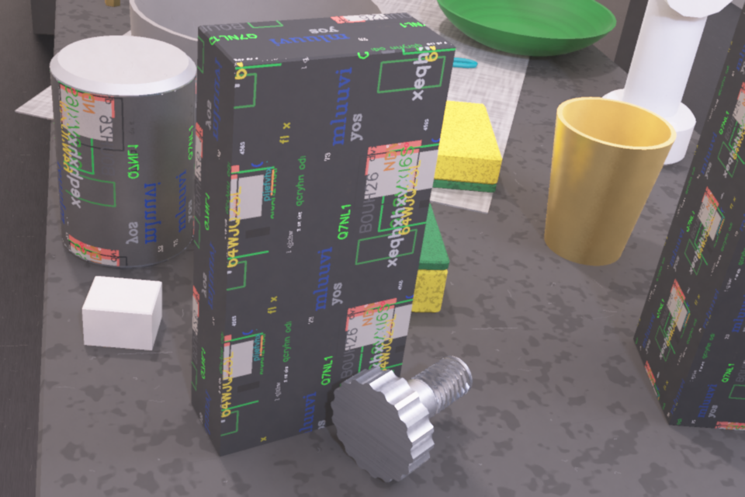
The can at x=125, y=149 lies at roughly 48.2 centimetres from the camera.
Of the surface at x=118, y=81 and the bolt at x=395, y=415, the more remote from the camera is the surface at x=118, y=81.
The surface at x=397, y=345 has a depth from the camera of 43.2 centimetres.
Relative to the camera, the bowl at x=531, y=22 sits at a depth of 95.5 centimetres.
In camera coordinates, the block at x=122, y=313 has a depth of 45.7 centimetres.
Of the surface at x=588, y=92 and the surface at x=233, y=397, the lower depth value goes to the surface at x=233, y=397.
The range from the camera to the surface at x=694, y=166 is 46.2 centimetres.
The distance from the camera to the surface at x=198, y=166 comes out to 37.2 centimetres.
